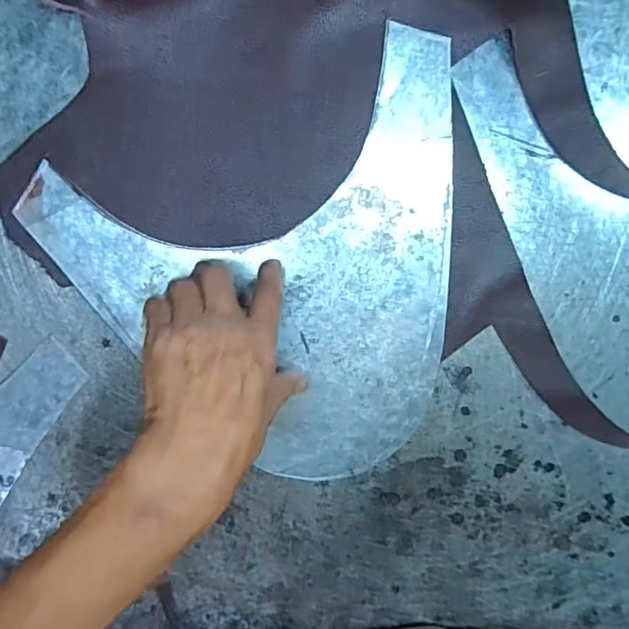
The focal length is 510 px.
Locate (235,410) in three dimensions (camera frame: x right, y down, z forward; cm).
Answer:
(-4.3, 5.0, 27.3)

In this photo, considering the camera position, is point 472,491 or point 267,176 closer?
point 267,176

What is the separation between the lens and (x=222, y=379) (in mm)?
277

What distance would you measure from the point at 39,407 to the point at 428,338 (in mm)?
300

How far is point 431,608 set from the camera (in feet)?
1.42

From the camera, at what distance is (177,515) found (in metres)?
0.25

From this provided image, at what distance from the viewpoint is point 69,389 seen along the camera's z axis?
38.5 centimetres

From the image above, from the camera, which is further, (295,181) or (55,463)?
(55,463)

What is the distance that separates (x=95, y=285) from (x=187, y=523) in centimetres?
19.6

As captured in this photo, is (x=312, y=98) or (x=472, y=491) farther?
(x=472, y=491)

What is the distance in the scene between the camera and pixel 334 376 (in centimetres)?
38.9

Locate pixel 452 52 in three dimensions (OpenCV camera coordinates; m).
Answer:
(0.094, -0.180, 0.344)

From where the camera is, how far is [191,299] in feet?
1.01

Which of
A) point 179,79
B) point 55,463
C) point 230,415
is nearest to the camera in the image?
point 230,415

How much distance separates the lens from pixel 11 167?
0.35 m

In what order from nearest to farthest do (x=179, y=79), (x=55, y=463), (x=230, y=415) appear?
(x=230, y=415), (x=179, y=79), (x=55, y=463)

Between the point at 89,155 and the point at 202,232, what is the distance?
0.315 ft

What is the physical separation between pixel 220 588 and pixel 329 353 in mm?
215

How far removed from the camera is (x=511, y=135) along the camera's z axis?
0.36 m

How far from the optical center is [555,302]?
15.25 inches

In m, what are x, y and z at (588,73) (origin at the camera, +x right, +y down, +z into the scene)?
(0.189, -0.168, 0.355)

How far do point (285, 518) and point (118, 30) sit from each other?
1.247 ft

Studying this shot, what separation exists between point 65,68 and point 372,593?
46.4 cm
